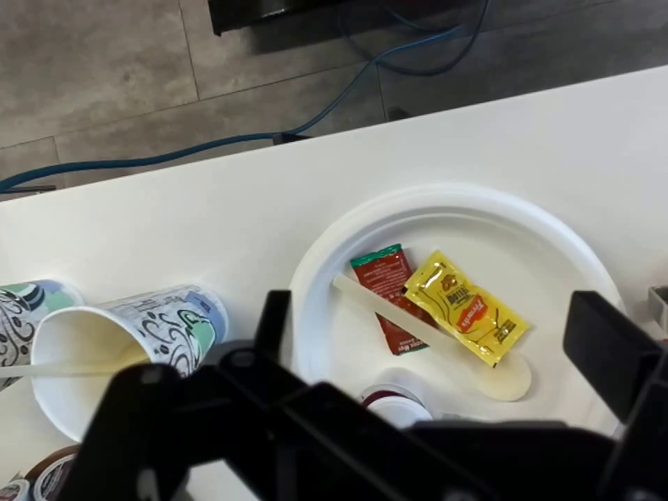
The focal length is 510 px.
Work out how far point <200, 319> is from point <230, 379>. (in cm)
25.2 centimetres or so.
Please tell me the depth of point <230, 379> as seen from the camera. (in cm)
10.8 centimetres or so.
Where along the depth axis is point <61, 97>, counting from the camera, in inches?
About 57.1 inches from the camera.
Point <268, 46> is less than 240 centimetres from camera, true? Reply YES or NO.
YES
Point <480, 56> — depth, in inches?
Looks like 45.0 inches.
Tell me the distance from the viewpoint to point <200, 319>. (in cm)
Maybe 35.0 centimetres.
